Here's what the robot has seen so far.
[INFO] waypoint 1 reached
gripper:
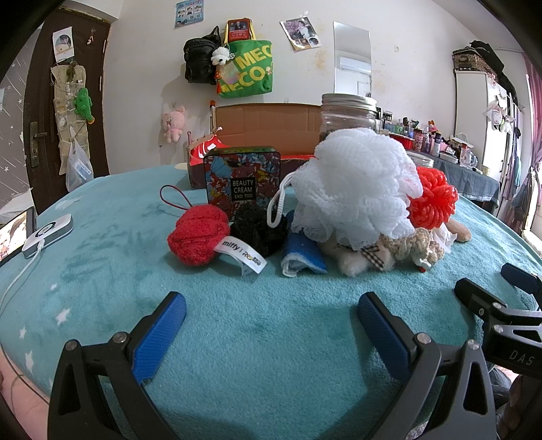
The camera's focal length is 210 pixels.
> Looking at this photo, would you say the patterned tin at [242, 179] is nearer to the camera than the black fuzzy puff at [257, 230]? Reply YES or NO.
NO.
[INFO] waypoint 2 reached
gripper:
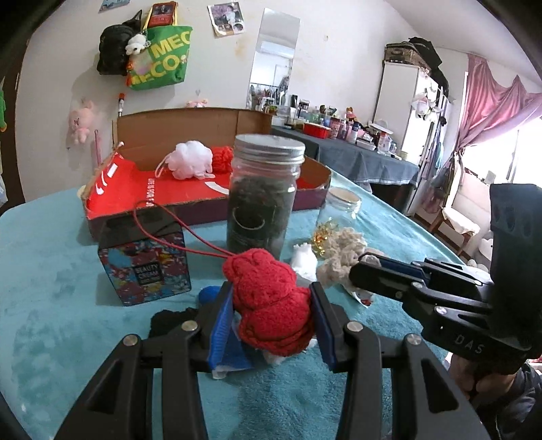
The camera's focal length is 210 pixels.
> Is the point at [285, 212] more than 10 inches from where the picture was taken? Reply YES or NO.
NO.
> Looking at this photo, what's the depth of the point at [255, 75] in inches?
42.8
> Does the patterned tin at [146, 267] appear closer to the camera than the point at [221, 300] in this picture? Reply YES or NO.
NO.
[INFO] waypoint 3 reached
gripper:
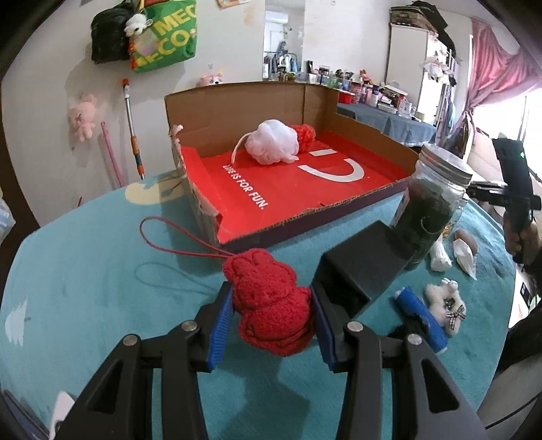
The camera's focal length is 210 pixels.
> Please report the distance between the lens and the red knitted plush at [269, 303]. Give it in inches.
4.0
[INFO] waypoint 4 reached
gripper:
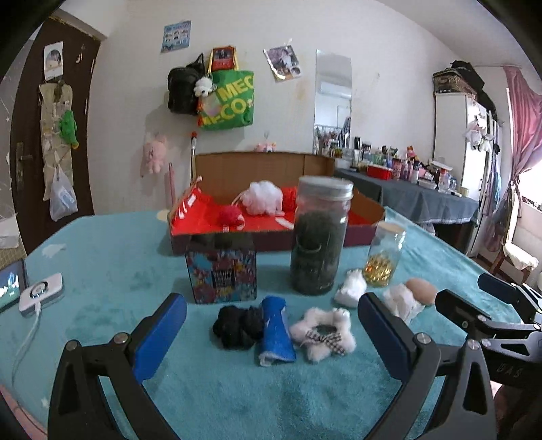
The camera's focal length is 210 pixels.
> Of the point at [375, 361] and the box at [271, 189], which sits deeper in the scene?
box at [271, 189]
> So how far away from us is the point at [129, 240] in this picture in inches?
13.2
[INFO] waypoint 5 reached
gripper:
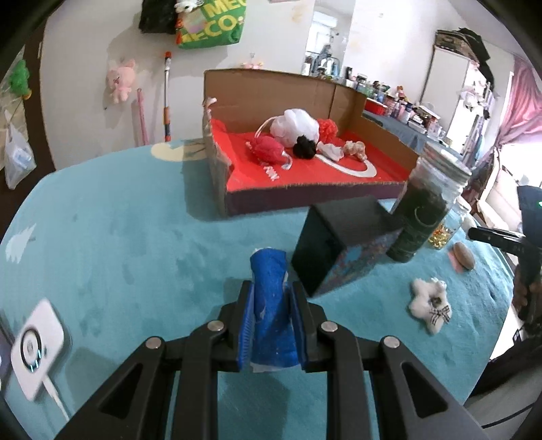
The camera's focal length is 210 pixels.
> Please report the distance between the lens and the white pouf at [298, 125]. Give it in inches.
12.6
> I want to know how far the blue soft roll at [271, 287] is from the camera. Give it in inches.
4.7
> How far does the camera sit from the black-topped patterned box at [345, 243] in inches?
4.6
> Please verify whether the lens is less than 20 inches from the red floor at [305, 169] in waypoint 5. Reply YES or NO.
YES.
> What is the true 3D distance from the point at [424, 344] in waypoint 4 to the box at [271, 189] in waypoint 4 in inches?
16.8
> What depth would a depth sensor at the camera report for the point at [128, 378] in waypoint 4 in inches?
1.6
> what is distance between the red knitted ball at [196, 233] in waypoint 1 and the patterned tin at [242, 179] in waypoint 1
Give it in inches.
2.9
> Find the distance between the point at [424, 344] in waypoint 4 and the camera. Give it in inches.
2.2
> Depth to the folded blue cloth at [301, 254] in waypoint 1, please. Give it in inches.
5.1
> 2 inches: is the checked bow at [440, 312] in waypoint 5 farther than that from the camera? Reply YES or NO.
YES.
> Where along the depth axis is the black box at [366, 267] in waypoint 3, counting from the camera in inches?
4.5
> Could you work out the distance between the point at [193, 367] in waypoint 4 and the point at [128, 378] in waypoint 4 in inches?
4.5
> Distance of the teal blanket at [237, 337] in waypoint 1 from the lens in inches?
3.7
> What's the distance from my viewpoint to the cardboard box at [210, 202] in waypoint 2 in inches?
9.4
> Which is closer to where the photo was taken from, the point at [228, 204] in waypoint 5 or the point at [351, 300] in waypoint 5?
point at [351, 300] in waypoint 5
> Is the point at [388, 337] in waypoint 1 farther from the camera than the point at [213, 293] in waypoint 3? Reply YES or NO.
NO.
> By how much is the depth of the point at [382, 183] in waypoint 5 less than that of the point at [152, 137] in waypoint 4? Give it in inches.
35.9
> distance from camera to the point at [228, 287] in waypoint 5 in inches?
6.2
